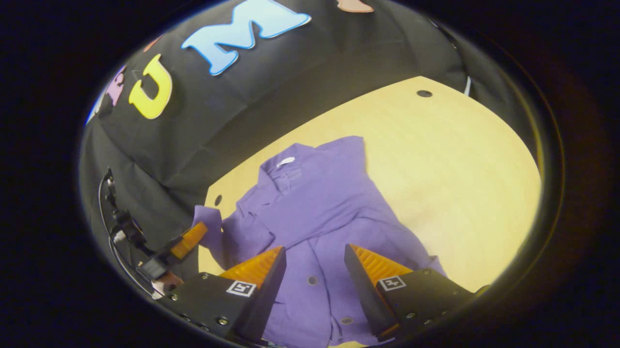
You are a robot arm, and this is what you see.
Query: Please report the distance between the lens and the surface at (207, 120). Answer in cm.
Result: 44.1 centimeters
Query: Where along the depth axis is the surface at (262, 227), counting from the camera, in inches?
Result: 13.2 inches
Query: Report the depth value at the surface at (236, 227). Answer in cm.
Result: 38.1 centimeters
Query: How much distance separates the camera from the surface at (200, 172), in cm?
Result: 63.5 centimeters
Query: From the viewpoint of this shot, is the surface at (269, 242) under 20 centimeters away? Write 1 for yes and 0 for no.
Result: 0
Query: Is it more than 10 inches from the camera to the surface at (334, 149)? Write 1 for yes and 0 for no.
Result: 1
